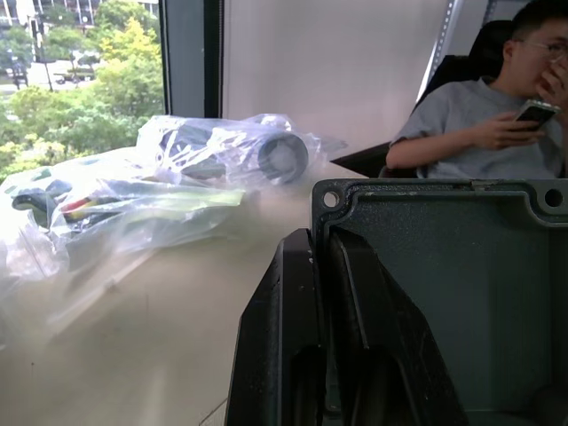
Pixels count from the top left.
How far is pixel (135, 275) from where the picture was taken?
351 mm.
What depth would a depth sensor at the camera report for pixel (326, 238)?
93 mm.
what's the real distance the seated person @ (497, 115) to pixel (82, 307)
932 mm.
depth check: pixel (162, 66) beyond pixel (460, 99)?
No.
Is the seated person @ (497, 115) less than 500 mm out from the lens?
No.
